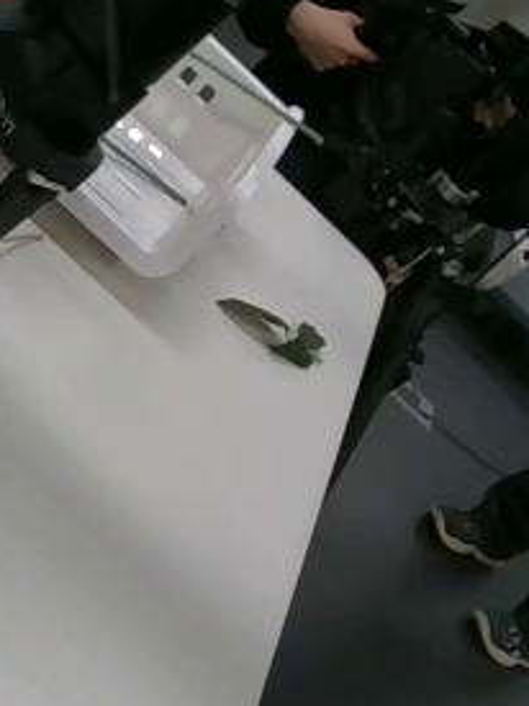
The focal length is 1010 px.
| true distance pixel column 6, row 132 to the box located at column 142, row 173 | 38.5 cm |
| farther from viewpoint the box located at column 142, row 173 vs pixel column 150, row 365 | the box located at column 142, row 173 |
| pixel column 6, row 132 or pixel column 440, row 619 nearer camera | pixel column 6, row 132 |
